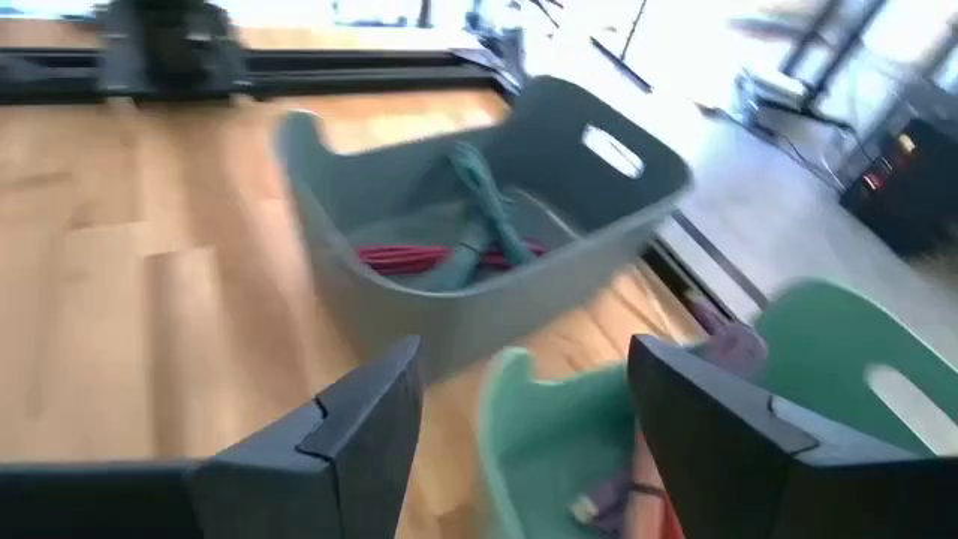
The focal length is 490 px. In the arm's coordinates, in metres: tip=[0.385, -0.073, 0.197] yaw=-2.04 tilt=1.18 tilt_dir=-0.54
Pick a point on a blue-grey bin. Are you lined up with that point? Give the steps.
Blue-grey bin: pixel (479, 225)
Going straight down, the gripper lands: below the image
Gap right in the image ≈ 0.008 m
Gap up in the image ≈ 0.258 m
Image right, in the arm's axes = (cos(yaw), sin(yaw)) = (cos(-2.04), sin(-2.04)) = (-0.452, -0.892)
Image up, in the arm's axes = (-sin(yaw), cos(yaw)) = (0.892, -0.452)
Move = gap right × image right + gap up × image up = 0.008 × (-0.452, -0.892) + 0.258 × (0.892, -0.452) = (0.227, -0.124) m
Goal = tip + move = (0.385, -0.073) + (0.227, -0.124) = (0.612, -0.197) m
Length of the move = √(0.227² + (-0.124)²) = 0.259 m
Lined up (within 0.02 m)? 0.259 ≥ 0.02, so no
